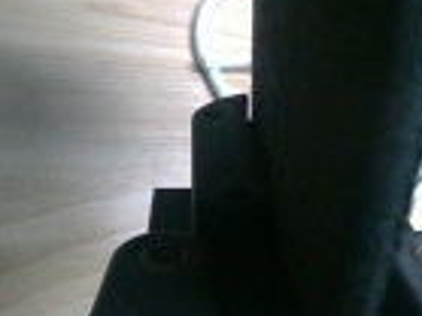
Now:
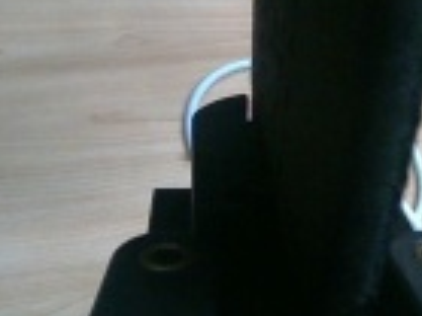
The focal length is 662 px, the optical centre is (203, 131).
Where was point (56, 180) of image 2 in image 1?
[42, 65]
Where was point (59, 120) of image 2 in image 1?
out of view
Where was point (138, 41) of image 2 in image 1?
out of view
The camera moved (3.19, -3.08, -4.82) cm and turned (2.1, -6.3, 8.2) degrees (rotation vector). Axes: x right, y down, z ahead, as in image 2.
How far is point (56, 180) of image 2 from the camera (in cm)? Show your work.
In image 1: (42, 65)
Lens distortion: small
Without the rotation = (42, 65) rotated by (-2.1, 6.3, -8.2) degrees = (112, 108)
Disparity in y = 108 - 180 = -72 px
Pixels from centre = 108 - 131 = -23 px
Depth = (focal length · move down - pixels from centre · move ahead) / disparity = (662 · (-3.08) - (-23) · (-4.82)) / (-72) = (-2038.96 - 110.86) / (-72) = -2149.82 / (-72) = 29.9 cm
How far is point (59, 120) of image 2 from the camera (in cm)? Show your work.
In image 1: out of view, so can't triangulate
Depth by eye ≈ 32.2 cm
